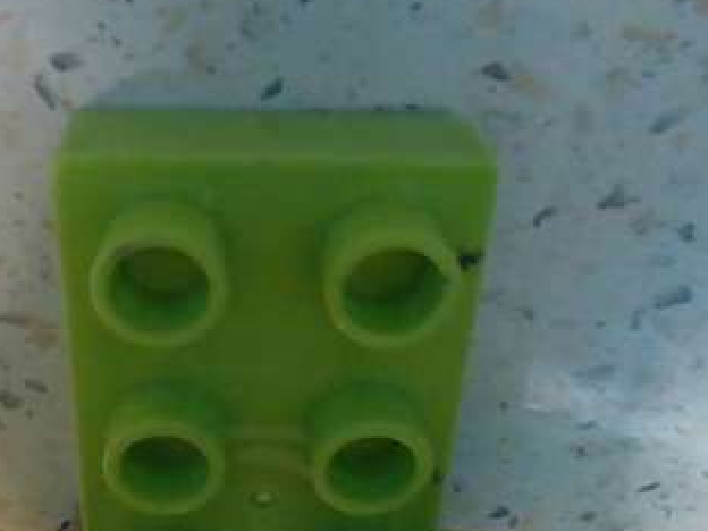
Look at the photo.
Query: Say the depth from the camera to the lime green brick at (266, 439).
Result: Around 2.9 inches.
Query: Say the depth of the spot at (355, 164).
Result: Around 2.5 inches.
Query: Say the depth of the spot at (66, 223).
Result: Around 2.4 inches.
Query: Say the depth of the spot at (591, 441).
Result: Around 3.6 inches.
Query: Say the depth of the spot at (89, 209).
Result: Around 2.4 inches.
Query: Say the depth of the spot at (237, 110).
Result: Around 2.7 inches.
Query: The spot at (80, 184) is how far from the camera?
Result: Around 2.4 inches.
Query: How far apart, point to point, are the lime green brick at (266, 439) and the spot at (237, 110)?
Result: Around 1.1 inches.
